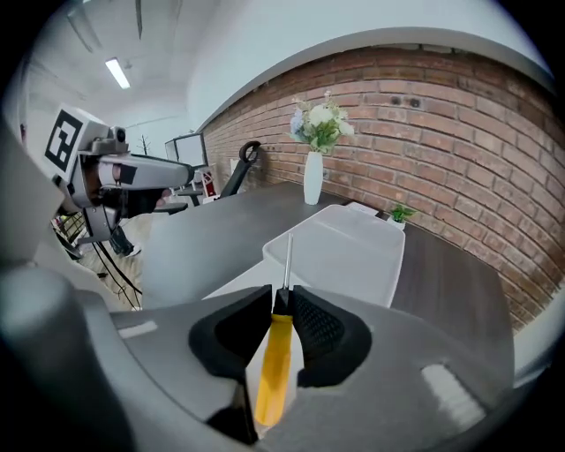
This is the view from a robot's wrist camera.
The actual distance between the white box at pixel (353, 246) and the spot at pixel (405, 197) is close to 41.4 centimeters.
As the crow flies, the spot at pixel (174, 116) to the spot at pixel (172, 125) is 24.3 centimeters.
The spot at pixel (172, 125) appears at a camera distance of 247.5 centimeters.
